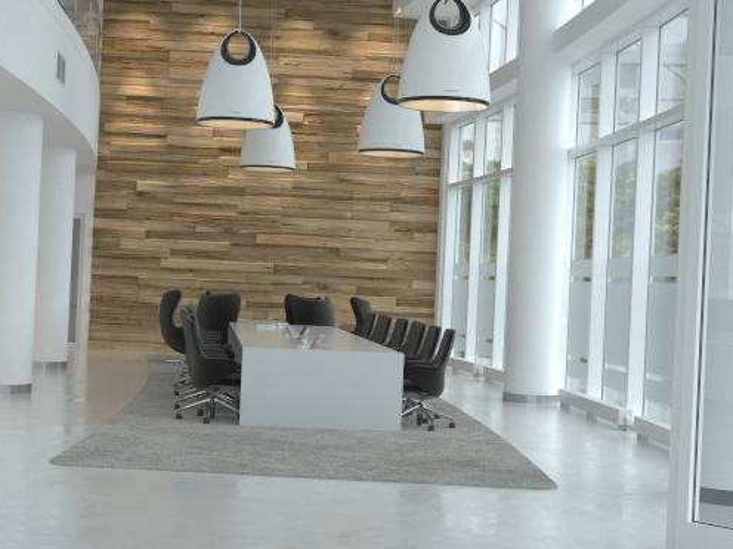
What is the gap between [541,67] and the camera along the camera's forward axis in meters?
16.2

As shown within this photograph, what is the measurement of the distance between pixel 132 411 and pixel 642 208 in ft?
18.7

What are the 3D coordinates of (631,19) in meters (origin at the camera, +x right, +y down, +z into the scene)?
(2.80, -2.69, 14.02)

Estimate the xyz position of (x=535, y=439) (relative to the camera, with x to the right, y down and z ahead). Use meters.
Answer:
(1.57, 1.53, 12.28)

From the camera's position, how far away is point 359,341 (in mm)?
14309

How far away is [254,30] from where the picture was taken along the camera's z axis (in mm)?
23263

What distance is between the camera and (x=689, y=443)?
694 centimetres

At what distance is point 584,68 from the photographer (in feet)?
54.8

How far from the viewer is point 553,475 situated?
9883 mm

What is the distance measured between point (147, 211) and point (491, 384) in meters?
7.53

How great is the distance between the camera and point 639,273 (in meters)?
13.9

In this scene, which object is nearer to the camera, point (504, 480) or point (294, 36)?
point (504, 480)

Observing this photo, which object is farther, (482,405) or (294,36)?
(294,36)

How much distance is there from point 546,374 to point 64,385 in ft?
19.1

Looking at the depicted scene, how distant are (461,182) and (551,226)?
6354 mm

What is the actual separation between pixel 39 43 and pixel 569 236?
7527mm

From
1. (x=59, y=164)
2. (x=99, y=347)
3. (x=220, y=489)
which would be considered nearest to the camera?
(x=220, y=489)

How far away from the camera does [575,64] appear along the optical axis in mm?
16650

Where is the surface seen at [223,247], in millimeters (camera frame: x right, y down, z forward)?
(-2543, -486, 23231)

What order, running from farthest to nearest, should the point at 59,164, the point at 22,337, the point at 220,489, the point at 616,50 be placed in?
the point at 59,164 → the point at 616,50 → the point at 22,337 → the point at 220,489

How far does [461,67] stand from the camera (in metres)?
12.1

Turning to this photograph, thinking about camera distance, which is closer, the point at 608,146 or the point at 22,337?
the point at 22,337

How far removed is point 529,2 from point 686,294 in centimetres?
993
